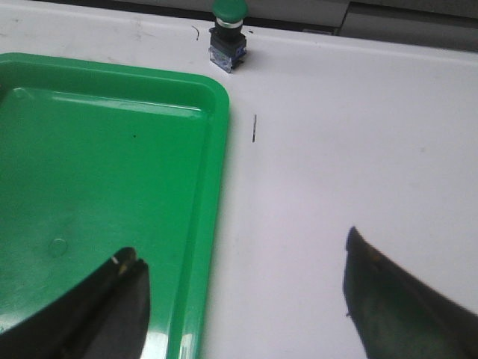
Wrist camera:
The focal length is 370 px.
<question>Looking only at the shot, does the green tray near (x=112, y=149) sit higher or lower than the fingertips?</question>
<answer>higher</answer>
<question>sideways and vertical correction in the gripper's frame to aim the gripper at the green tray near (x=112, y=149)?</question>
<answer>left: 130 mm, down: 39 mm</answer>
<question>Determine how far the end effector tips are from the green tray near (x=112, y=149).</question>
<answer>~290 mm</answer>
